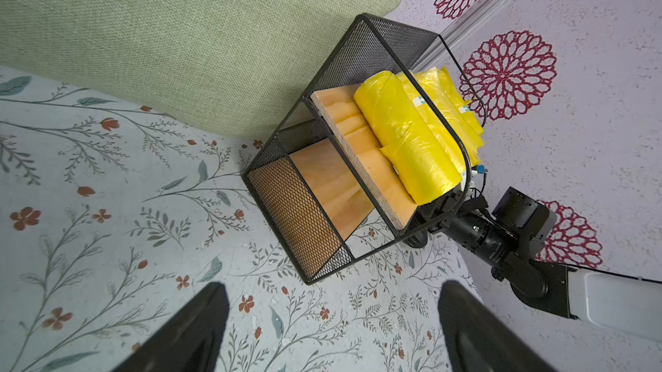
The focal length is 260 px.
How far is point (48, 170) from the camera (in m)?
0.224
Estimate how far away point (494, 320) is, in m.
0.072
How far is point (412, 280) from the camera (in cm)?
46.2
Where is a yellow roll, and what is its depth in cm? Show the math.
Position in the image: (427, 173)
Edges: (367, 80), (441, 194)
Size in the image = √((441 − 367)² + (194 − 80)²) = 136 px
Physical size ≈ 13.1 cm
Distance from the camera = focal length × physical size ÷ size in the image = 260 × 13.1 ÷ 136 = 25.0 cm
